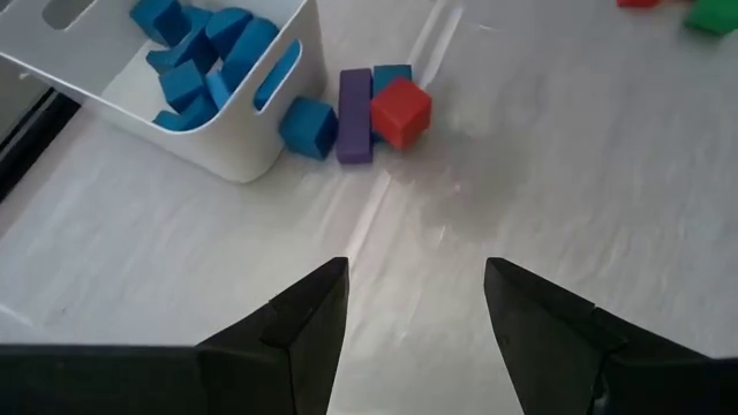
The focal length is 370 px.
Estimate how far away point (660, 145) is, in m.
0.257
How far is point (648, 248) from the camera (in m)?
0.234
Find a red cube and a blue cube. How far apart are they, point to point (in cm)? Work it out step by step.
Red cube: pixel (401, 112), depth ≈ 23.6 cm
Blue cube: pixel (308, 125), depth ≈ 25.9 cm
Difference across the image ≈ 6.3 cm
Depth difference = 25.9 − 23.6 = 2.3 cm
Straight-line distance = √(difference across the image² + depth difference²) = √(6.3² + 2.3²) = 6.7 cm
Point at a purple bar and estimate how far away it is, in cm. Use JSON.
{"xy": [354, 98], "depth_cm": 28.0}
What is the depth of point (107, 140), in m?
0.311
